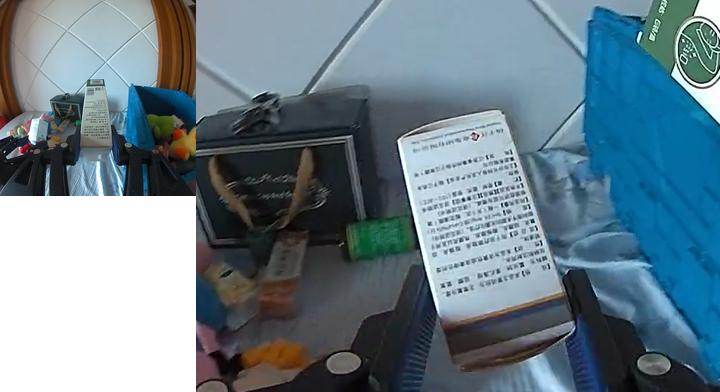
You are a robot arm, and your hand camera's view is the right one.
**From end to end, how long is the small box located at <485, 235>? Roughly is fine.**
Maybe 61 millimetres.

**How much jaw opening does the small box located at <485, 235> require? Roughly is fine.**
Looks like 28 millimetres.

